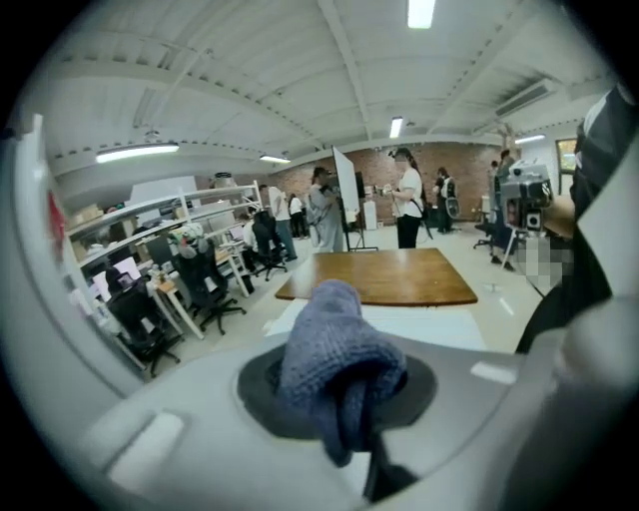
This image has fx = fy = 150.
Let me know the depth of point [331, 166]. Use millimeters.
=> 4191 mm.
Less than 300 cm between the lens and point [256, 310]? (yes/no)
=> Yes.
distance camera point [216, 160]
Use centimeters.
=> 274.2 cm.
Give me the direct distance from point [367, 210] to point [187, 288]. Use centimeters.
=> 410.1 cm.
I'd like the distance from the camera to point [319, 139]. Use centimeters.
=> 350.0 cm.
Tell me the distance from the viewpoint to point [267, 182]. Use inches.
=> 192.4 in.
